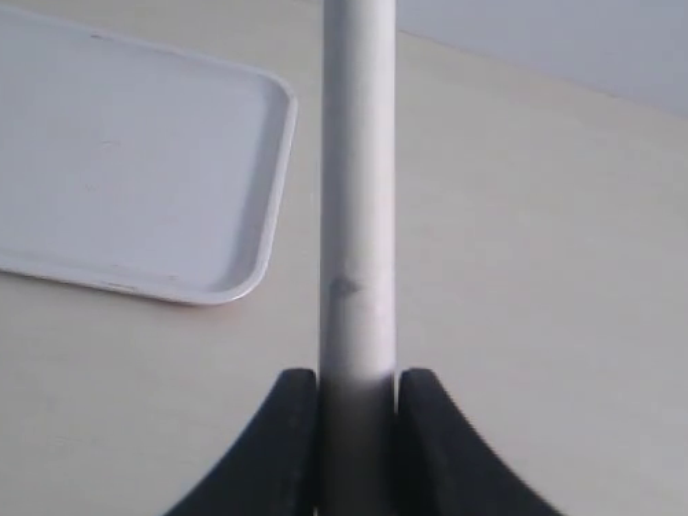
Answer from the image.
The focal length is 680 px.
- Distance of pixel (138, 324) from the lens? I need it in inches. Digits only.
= 13.5
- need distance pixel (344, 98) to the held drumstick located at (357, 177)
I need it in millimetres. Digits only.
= 13
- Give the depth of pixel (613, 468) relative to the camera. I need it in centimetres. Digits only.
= 35.1
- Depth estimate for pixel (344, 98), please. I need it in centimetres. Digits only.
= 10.8
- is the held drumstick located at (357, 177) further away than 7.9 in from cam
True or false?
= false
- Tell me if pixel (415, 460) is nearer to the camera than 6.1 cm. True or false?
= false
